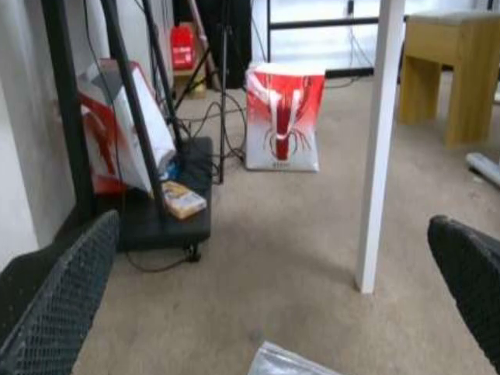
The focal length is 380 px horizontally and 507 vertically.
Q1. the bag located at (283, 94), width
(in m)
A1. 0.27

